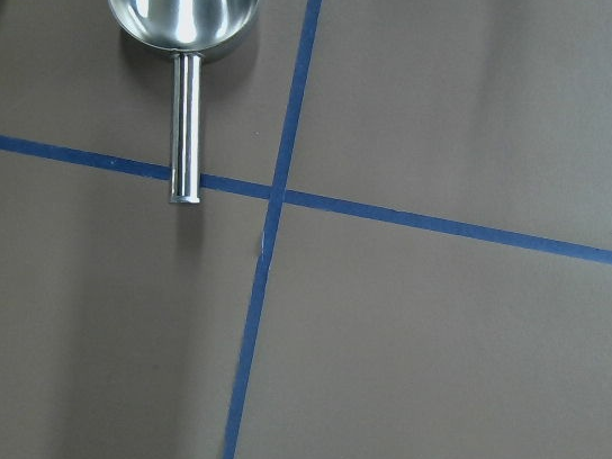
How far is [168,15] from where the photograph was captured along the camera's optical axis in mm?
349

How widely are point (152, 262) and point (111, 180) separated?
6.5 cm

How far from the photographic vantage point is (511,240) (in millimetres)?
385

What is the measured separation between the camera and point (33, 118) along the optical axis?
14.51 inches

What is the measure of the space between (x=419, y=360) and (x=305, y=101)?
8.18 inches

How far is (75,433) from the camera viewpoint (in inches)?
14.86

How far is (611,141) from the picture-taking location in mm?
385

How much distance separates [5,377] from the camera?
1.227ft

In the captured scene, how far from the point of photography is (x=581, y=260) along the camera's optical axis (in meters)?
0.387

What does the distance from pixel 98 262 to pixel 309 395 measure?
0.179 m

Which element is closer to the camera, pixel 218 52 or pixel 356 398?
pixel 218 52

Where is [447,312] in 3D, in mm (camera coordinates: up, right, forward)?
(-61, 105, 384)

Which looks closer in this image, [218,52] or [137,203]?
[218,52]

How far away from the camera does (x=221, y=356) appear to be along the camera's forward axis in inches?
14.94

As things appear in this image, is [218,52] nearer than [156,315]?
Yes

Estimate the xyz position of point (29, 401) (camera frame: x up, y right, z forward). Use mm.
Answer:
(-121, -194, 375)

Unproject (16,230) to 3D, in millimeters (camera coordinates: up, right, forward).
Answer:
(0, -202, 371)

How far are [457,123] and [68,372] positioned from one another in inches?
13.11

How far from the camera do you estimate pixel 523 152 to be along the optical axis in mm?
383

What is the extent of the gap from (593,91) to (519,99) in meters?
0.058

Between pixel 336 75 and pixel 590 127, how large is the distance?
19.5cm
